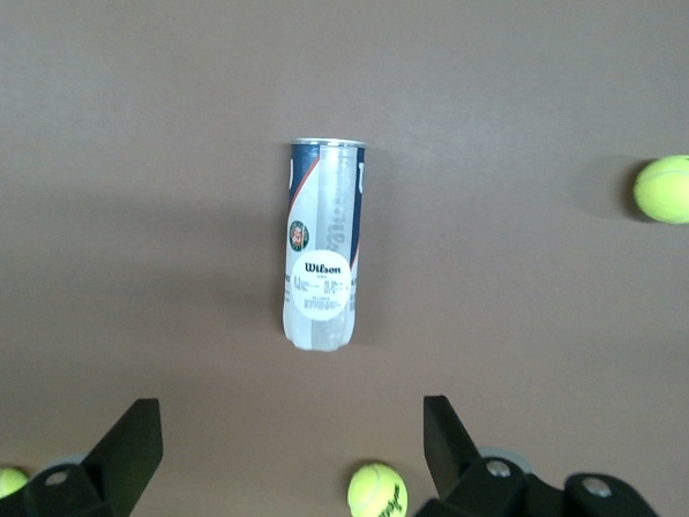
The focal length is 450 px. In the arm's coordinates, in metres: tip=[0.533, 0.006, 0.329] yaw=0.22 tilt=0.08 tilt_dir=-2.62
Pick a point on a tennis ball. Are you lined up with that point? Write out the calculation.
Tennis ball: pixel (377, 491)
Going straight down, the gripper lands at: (330, 264)
Offset right in the image ≈ 0.047 m
Offset up in the image ≈ -0.255 m
Image right, in the arm's axes = (cos(yaw), sin(yaw)) = (cos(0.22), sin(0.22)) = (0.976, 0.218)
Image up, in the arm's axes = (-sin(yaw), cos(yaw)) = (-0.218, 0.976)
Move = offset right × image right + offset up × image up = 0.047 × (0.976, 0.218) + (-0.255) × (-0.218, 0.976) = (0.101, -0.239) m
Target = tip + move = (0.533, 0.006) + (0.101, -0.239) = (0.634, -0.233) m
Distance to move = √(0.101² + (-0.239)²) = 0.259 m
Lined up (within 0.02 m)? 0.259 ≥ 0.02, so no
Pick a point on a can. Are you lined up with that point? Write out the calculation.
Can: pixel (326, 175)
Going straight down, the gripper lands at: (330, 264)
Offset right in the image ≈ -0.004 m
Offset up in the image ≈ 0.084 m
Image right, in the arm's axes = (cos(yaw), sin(yaw)) = (cos(0.22), sin(0.22)) = (0.976, 0.218)
Image up, in the arm's axes = (-sin(yaw), cos(yaw)) = (-0.218, 0.976)
Move = offset right × image right + offset up × image up = -0.004 × (0.976, 0.218) + 0.084 × (-0.218, 0.976) = (-0.022, 0.081) m
Target = tip + move = (0.533, 0.006) + (-0.022, 0.081) = (0.511, 0.087) m
Distance to move = √((-0.022)² + 0.081²) = 0.084 m
Lined up (within 0.02 m)? 0.084 ≥ 0.02, so no
